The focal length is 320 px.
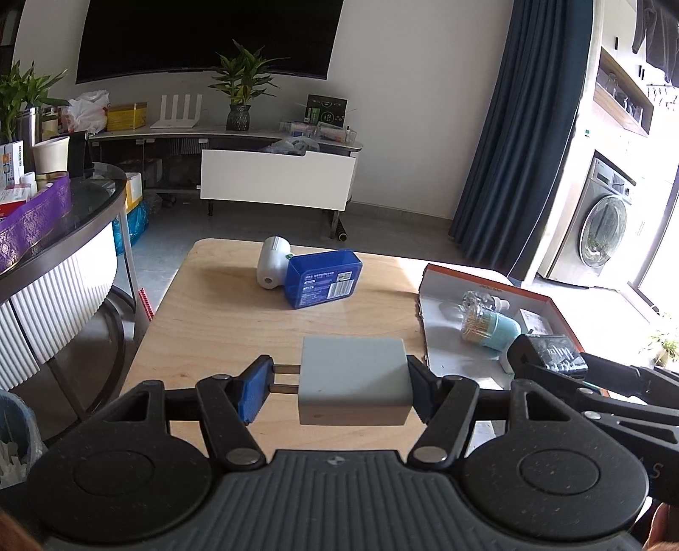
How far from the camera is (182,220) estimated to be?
137.4cm

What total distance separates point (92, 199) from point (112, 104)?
1.355m

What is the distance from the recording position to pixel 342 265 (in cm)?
38.2

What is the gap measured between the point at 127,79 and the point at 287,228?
4.099 ft

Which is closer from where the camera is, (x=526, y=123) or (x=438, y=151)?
(x=526, y=123)

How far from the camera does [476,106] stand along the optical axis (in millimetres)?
1436

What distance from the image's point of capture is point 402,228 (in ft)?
5.810

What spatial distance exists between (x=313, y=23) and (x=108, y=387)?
5.463ft

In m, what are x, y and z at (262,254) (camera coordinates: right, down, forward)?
(-0.099, -0.046, 0.395)

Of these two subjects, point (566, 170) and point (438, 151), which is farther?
point (438, 151)

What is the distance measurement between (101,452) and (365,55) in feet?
5.700

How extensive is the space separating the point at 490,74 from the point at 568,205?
86.8 cm

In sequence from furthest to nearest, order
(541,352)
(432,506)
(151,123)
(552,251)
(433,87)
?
1. (552,251)
2. (433,87)
3. (151,123)
4. (541,352)
5. (432,506)

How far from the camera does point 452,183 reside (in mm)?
1725

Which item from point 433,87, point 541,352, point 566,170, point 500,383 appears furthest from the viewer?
point 433,87

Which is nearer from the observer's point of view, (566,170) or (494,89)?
(566,170)

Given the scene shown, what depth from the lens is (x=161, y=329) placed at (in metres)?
0.307

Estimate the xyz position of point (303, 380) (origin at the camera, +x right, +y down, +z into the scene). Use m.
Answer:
(-0.015, 0.037, 0.127)

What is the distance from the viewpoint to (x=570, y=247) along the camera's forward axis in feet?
4.985

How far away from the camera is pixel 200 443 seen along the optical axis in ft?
0.719

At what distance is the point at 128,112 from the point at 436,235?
5.947ft

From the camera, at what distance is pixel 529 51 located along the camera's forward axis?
1002 millimetres

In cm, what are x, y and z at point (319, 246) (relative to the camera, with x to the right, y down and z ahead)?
(-9.0, -19.8, 140.7)
